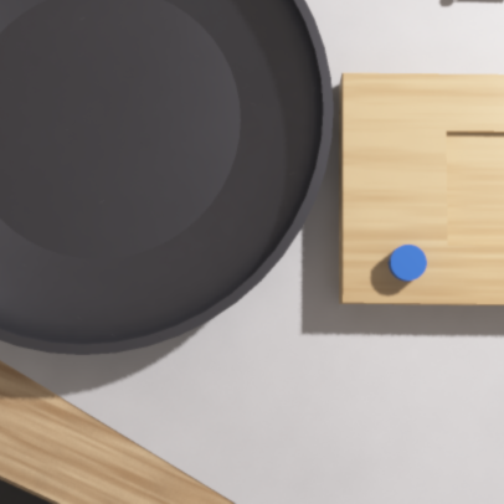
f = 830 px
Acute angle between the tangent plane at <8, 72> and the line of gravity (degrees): 90
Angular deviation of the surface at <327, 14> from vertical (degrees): 90
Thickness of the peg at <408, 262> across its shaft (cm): 1.5
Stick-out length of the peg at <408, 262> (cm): 0.9
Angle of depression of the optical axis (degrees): 86
